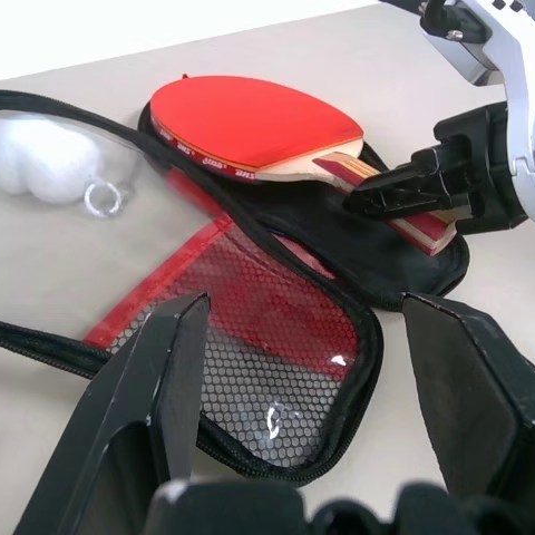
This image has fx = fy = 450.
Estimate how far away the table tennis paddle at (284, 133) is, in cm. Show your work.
Actual size ≈ 15.4 cm
Opposite edges: (152, 119), (362, 142)
Size in the image = √((362 - 152)² + (142 - 119)²) = 211 px
Depth = focal length × actual size / size in the image = 450 × 15.4 / 211 = 32.8 cm
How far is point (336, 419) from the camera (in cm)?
19.5
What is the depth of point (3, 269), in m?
0.227
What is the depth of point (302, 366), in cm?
21.4
